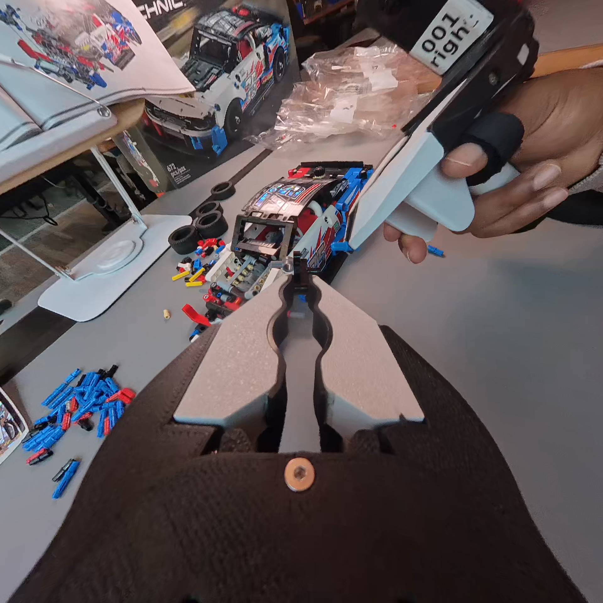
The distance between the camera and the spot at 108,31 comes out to 32 cm.
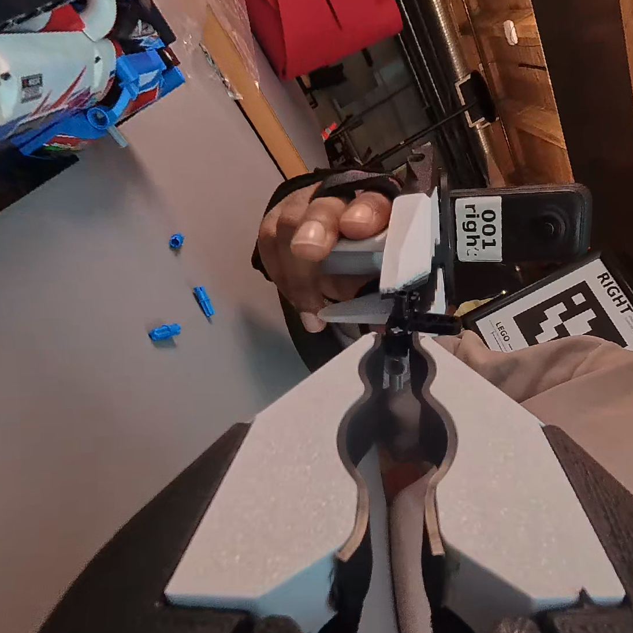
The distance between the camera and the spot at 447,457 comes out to 8 cm.
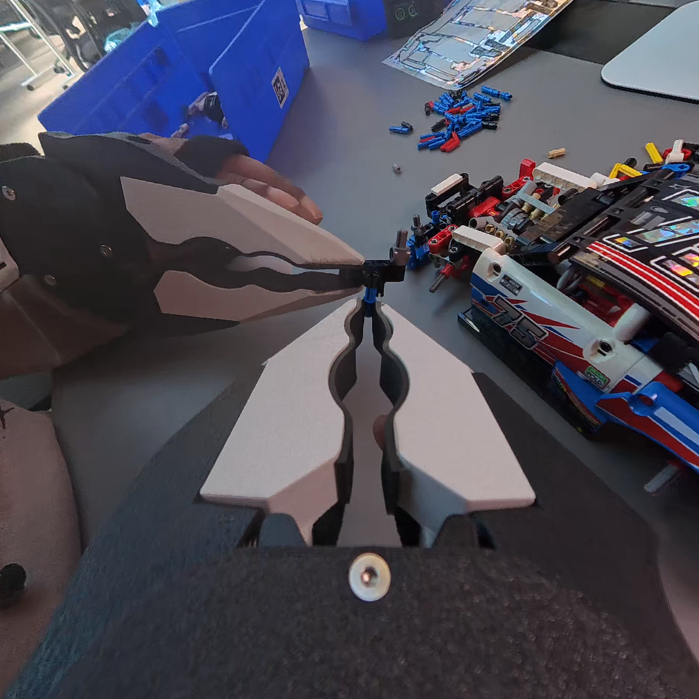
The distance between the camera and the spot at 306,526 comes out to 8 cm.
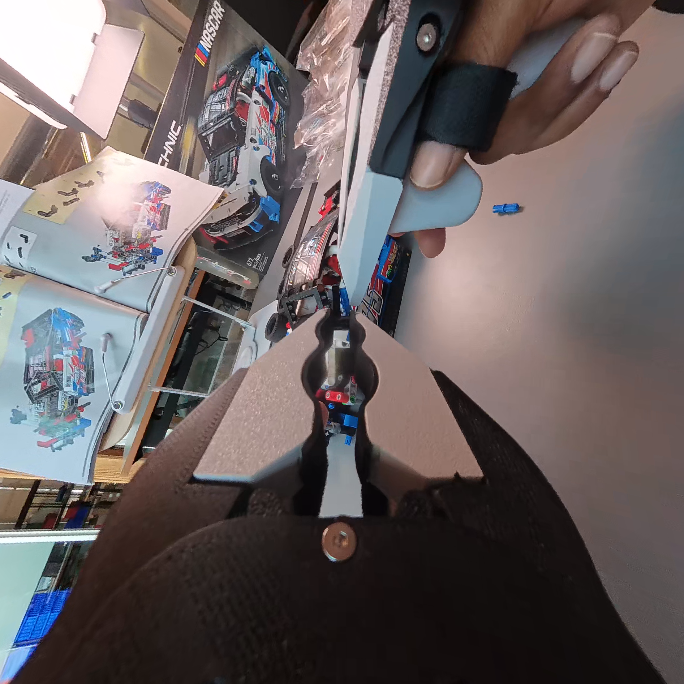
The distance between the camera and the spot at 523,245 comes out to 18 cm.
